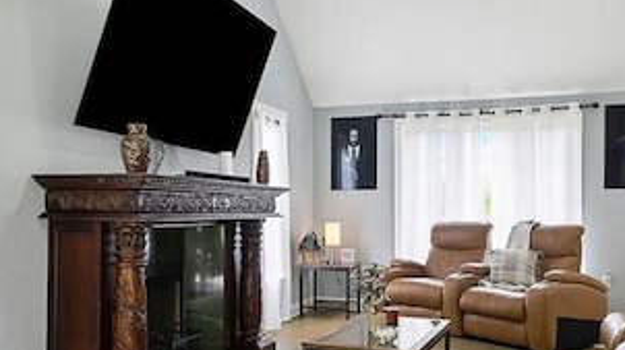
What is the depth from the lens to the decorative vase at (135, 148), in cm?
340.0
